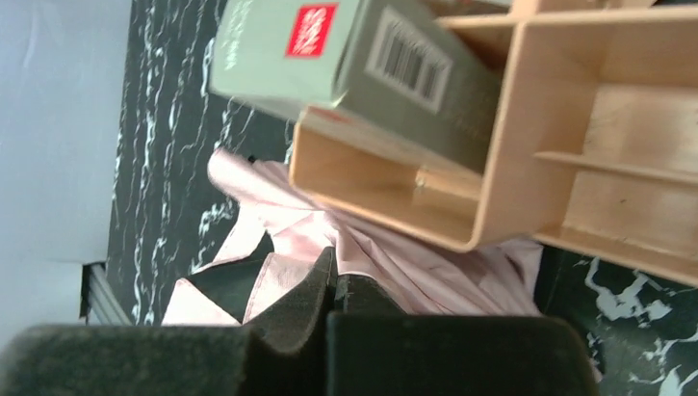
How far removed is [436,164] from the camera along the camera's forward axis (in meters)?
0.148

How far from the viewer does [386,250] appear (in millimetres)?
164

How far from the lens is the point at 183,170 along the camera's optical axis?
1.411ft

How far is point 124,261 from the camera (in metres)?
0.555

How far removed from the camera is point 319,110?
103 millimetres

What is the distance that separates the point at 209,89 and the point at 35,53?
287mm

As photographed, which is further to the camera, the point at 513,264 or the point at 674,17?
the point at 513,264

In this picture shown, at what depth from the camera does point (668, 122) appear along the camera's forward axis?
143 millimetres

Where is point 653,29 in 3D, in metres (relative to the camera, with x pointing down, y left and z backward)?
(-0.041, -0.074, -0.099)

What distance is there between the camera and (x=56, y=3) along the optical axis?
506 mm

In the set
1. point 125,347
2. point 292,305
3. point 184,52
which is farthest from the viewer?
point 184,52

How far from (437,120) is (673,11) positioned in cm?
5.9

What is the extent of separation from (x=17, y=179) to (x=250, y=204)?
537 mm

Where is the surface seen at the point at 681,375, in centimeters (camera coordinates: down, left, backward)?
(6.7, -12.6, -15.1)

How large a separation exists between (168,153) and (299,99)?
394 millimetres

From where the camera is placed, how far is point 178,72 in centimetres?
43.0

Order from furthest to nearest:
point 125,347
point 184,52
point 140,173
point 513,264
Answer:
1. point 140,173
2. point 184,52
3. point 513,264
4. point 125,347

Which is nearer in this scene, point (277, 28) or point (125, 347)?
point (125, 347)

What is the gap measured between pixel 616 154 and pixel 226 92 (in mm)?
141

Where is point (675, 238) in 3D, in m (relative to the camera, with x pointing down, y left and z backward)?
(0.014, -0.116, -0.142)

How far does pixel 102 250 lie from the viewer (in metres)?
0.663

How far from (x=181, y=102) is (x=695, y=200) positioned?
0.420 meters

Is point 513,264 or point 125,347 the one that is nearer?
point 125,347
